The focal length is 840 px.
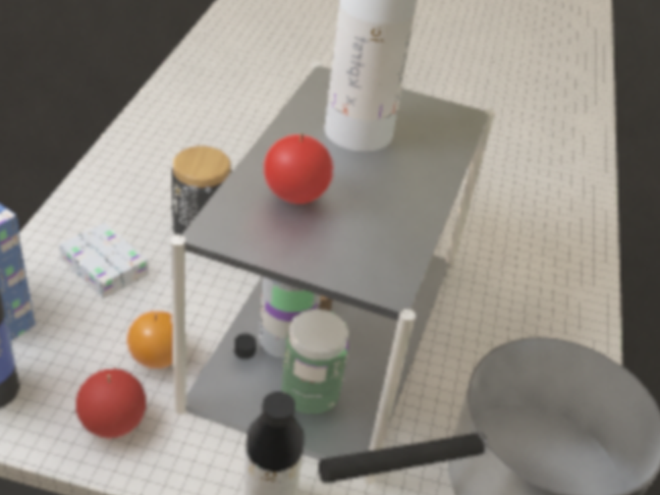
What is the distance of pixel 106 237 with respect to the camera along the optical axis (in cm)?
109.5

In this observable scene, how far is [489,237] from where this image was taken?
1222 mm

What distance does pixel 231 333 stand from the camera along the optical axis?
3.333 ft

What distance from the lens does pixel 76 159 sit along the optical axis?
90.21 inches

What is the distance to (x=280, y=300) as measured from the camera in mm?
929

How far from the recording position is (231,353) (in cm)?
99.2

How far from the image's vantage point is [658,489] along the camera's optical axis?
1.686 meters

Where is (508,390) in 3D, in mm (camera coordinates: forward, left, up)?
(966, -203, -163)

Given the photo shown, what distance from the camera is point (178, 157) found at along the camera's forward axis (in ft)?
3.583

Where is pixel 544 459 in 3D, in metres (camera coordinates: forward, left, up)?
(0.934, -0.237, -0.234)

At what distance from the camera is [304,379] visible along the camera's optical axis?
89.6cm

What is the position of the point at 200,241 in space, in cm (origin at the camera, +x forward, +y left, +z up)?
(77.5, 11.9, 0.6)
